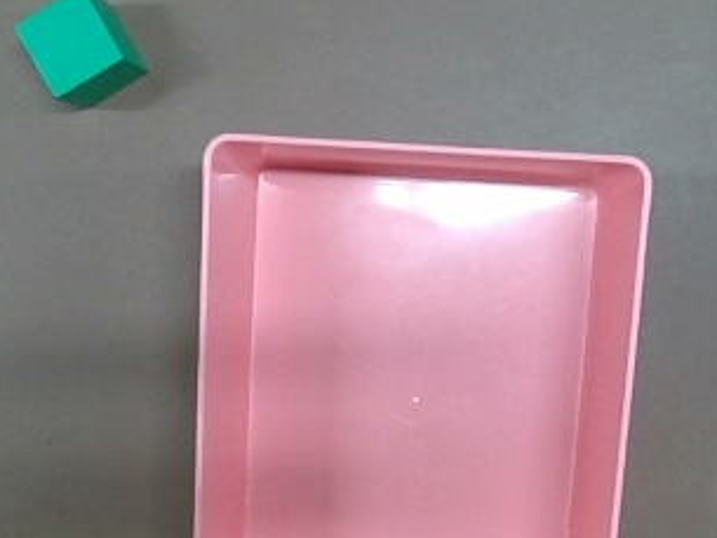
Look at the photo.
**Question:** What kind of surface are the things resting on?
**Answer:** A plain grey surface

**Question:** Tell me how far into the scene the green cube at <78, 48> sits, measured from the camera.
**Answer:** 565mm

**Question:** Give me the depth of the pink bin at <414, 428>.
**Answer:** 606mm

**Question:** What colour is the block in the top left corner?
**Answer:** The block is green.

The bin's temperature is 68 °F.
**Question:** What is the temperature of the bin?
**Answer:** The bin's temperature is 68 °F.

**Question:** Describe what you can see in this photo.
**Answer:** A pink, rectangular plastic bin with rounded corners sits on a grey surface, and it looks empty in the part that's visible. A green block lies outside it, near the top left corner. Light reflects brightly off the bottom of the bin.

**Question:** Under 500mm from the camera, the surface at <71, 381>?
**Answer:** nope

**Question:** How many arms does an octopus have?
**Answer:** Eight arms

